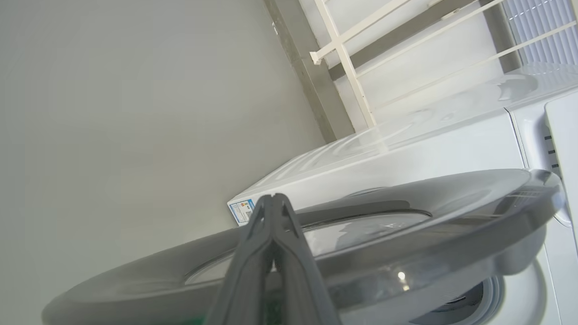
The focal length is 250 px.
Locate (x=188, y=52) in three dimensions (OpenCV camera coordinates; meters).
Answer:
(-0.326, -0.358, 0.768)

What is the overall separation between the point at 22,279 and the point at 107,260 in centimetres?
13.6

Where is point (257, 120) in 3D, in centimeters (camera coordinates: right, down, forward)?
(-12.2, -16.1, 93.3)

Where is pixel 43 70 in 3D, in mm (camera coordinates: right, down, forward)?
(-532, -199, 481)

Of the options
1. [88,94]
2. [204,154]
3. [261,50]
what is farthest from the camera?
[261,50]

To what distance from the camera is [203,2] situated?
0.861 m

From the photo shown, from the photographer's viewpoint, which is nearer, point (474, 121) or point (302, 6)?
point (474, 121)

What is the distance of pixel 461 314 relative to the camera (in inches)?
19.77

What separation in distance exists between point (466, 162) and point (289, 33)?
3.086 feet

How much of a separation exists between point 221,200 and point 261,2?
96.5 centimetres

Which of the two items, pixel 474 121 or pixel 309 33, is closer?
pixel 474 121

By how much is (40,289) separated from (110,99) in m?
0.424

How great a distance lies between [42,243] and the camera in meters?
0.427

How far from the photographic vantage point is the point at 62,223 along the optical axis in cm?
45.6

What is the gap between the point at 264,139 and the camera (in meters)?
0.940

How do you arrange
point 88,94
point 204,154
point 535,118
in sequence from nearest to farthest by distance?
point 535,118
point 88,94
point 204,154

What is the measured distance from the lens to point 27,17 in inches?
18.63

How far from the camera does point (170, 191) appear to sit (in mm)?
636

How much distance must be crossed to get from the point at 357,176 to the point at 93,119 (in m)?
0.603

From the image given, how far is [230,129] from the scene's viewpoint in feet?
2.721

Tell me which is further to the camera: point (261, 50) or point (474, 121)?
point (261, 50)

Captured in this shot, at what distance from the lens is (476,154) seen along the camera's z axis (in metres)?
0.375

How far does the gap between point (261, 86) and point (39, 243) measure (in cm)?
81.8
